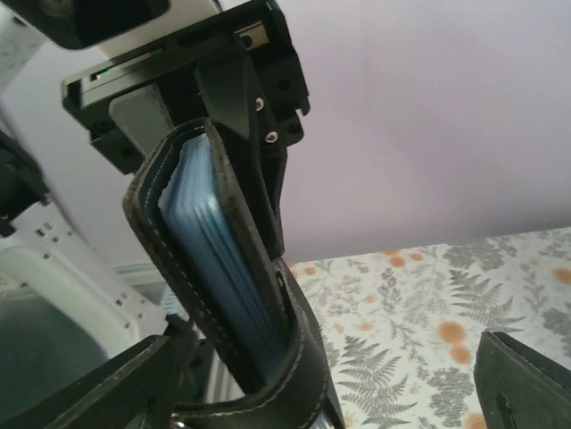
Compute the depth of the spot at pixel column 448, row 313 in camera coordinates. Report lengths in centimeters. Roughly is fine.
59 cm
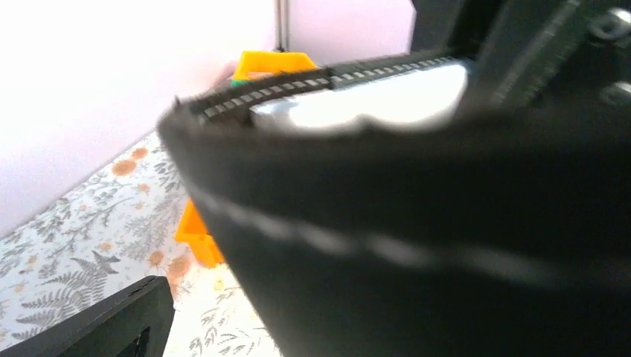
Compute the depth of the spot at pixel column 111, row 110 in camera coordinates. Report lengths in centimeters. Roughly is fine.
55 cm
